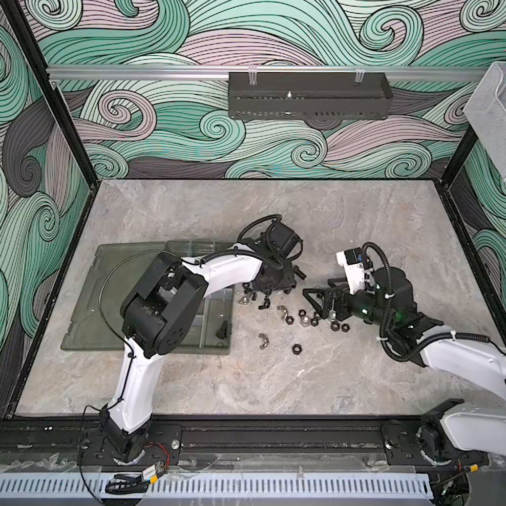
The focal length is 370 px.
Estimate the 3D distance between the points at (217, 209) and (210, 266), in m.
0.58
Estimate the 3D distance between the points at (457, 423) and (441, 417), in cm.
3.7
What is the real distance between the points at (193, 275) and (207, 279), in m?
0.03
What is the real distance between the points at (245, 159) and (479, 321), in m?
0.79
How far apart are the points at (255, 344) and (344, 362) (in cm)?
21.2
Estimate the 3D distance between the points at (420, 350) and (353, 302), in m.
0.17
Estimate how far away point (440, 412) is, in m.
0.66
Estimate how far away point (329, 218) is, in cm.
113.3
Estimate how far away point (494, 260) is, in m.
1.04
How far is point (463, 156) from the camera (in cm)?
117.1
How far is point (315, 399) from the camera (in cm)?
81.2
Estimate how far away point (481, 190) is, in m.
1.11
